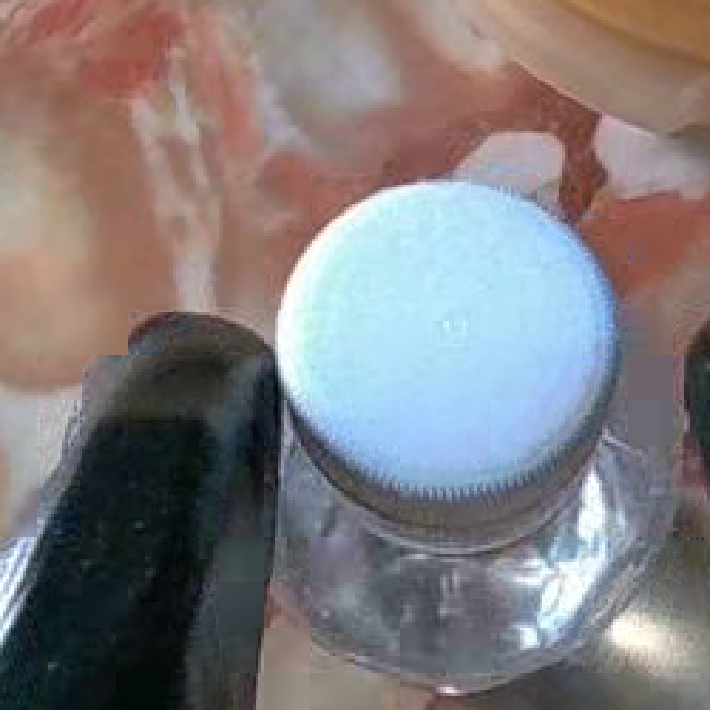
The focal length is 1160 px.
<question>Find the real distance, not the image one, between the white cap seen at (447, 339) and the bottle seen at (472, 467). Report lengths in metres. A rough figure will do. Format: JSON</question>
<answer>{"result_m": 0.01}</answer>
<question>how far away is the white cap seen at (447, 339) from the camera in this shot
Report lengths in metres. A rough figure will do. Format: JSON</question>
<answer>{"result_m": 0.10}</answer>
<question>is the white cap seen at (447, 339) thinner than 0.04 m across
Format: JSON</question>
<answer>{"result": true}</answer>
